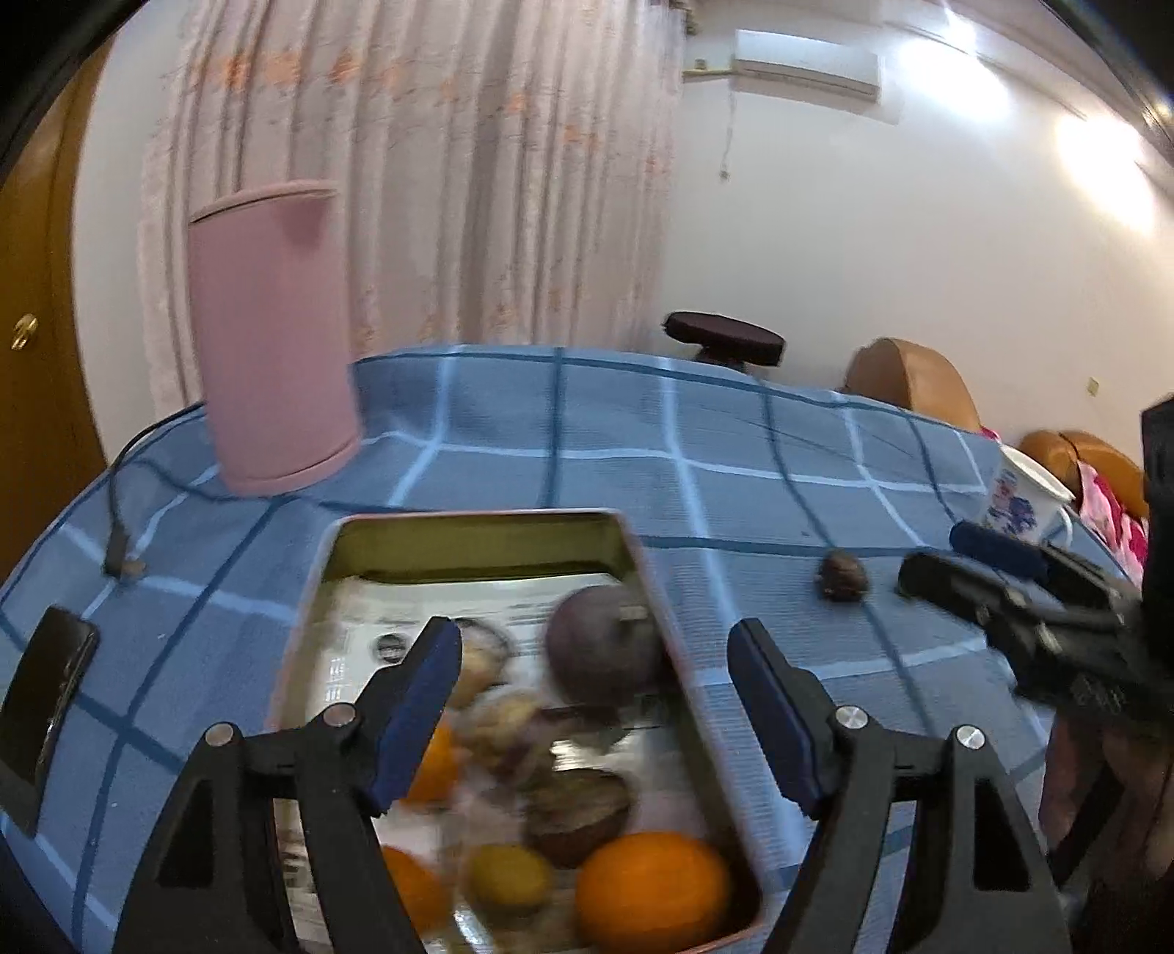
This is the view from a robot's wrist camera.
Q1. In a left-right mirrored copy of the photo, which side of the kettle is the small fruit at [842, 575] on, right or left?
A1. Left.

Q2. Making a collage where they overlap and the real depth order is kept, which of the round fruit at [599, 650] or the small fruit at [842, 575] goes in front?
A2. The round fruit.

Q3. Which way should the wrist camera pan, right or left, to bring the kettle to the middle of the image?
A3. Left.

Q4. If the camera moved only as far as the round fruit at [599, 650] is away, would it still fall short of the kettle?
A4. Yes.

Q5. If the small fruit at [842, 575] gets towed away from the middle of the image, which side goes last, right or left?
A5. Left.

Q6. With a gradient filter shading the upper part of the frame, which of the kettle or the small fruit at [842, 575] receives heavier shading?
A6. The kettle.

